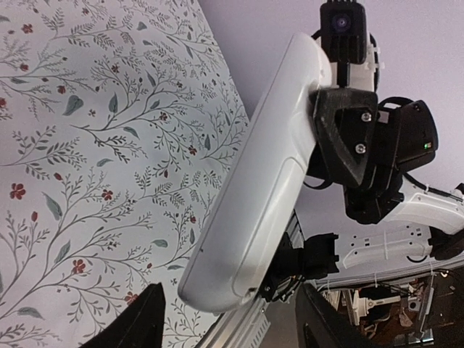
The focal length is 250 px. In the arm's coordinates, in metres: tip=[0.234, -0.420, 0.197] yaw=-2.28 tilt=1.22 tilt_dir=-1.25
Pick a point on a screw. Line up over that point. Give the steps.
Screw: at (359, 148)
Spot straight below the gripper: (230, 298)
Error right in the picture ≈ 0.055 m
Error up in the picture ≈ 0.082 m
Picture right, in the arm's axes = (cos(yaw), sin(yaw)) = (cos(-2.28), sin(-2.28)) = (-0.651, -0.759)
Picture up, in the arm's axes = (-sin(yaw), cos(yaw)) = (0.759, -0.651)
Move = error right · picture right + error up · picture up = 0.055 · (-0.651, -0.759) + 0.082 · (0.759, -0.651) = (0.026, -0.095) m
Target = tip + move = (0.234, -0.420) + (0.026, -0.095) = (0.260, -0.515) m
Distance to move = √(0.026² + (-0.095)²) = 0.098 m
Lined up before moving (within 0.02 m)? 0.098 ≥ 0.02, so no
